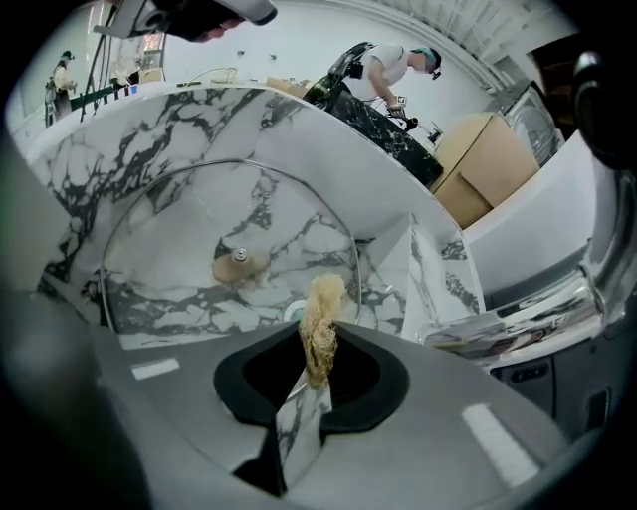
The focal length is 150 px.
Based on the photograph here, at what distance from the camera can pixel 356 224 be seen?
295mm

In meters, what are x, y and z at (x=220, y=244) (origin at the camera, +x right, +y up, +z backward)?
(-0.140, 0.007, -0.197)

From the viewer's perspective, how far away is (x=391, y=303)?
135mm

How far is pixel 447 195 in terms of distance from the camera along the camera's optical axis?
0.453 m

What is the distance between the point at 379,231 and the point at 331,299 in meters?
0.228

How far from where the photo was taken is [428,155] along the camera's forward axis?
0.451 metres

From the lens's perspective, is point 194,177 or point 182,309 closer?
point 182,309

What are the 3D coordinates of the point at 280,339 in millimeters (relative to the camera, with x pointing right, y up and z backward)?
(-20, -49, -74)

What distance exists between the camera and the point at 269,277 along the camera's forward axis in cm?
20.9

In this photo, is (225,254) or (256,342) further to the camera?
(225,254)

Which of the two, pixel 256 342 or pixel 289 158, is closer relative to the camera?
pixel 256 342

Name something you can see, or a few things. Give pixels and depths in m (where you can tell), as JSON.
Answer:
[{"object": "tan knob", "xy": [234, 264], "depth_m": 0.169}, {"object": "wide clear disc", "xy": [199, 230]}]

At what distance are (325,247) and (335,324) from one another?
20.1cm

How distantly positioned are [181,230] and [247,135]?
0.204 meters

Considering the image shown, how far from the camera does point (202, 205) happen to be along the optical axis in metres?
0.207

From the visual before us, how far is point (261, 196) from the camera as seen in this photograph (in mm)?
270

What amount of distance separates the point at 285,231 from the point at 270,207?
57 mm

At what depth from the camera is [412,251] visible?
164mm
